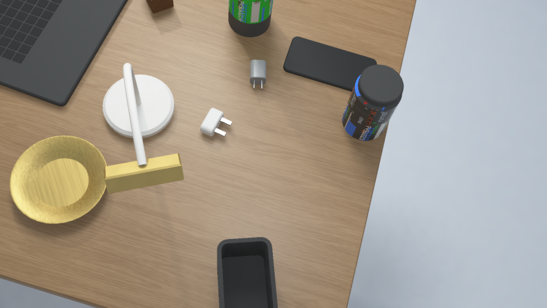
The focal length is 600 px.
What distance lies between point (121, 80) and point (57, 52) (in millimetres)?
123

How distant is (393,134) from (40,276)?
121.1cm

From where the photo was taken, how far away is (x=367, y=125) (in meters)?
0.942

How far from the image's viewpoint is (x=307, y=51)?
41.41 inches

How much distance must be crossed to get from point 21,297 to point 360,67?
1.070 metres

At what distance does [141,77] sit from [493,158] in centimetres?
122.2

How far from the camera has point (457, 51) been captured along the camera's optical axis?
1.970 metres

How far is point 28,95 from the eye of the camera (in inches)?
38.52

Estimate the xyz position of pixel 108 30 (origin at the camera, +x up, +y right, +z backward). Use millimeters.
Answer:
(213, -286, -1034)

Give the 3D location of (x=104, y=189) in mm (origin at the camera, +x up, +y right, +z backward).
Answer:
(-53, -255, -903)

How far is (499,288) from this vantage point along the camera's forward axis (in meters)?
1.652

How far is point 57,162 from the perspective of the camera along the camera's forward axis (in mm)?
931

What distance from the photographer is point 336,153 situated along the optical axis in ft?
3.227

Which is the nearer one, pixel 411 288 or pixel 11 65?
pixel 11 65

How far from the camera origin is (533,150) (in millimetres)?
1841

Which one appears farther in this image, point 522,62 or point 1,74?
point 522,62

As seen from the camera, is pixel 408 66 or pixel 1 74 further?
pixel 408 66

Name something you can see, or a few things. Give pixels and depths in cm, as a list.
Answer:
- plug [213,123]: 96.4 cm
- jar [372,102]: 88.5 cm
- phone [325,63]: 104.4 cm
- plate [58,179]: 91.9 cm
